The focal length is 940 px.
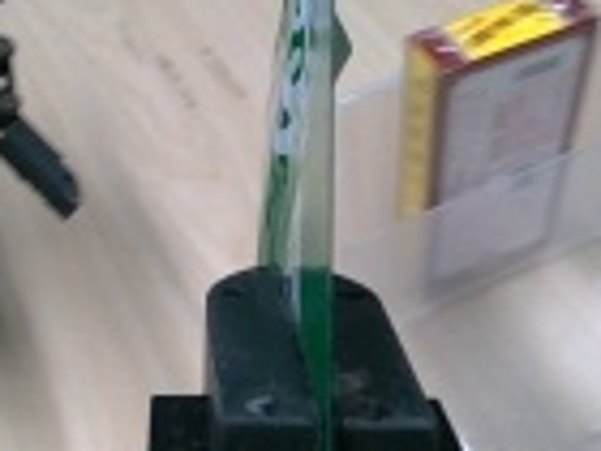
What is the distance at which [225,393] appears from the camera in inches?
3.17

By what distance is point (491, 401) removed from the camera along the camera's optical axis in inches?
14.46

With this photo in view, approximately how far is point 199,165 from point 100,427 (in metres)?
0.153

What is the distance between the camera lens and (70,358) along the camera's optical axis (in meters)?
0.392

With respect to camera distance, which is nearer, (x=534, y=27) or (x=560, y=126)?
(x=534, y=27)

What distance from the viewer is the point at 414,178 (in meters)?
0.355

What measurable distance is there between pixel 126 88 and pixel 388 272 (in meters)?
0.218

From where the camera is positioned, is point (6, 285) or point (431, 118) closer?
point (431, 118)

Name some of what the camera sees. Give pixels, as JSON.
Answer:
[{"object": "green packet", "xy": [306, 79]}]

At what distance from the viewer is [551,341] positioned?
15.17 inches

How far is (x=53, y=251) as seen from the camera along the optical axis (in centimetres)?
43.3

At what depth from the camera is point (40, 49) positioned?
54.2 centimetres

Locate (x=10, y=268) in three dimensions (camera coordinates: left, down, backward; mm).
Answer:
(137, 20, -427)

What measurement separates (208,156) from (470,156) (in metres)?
0.166

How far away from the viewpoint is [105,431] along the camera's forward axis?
36.5 centimetres

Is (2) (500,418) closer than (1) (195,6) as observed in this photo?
Yes

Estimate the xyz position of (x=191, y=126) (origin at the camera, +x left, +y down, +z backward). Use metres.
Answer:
(0.058, -0.051, -0.486)

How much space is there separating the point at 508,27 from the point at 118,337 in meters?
0.201
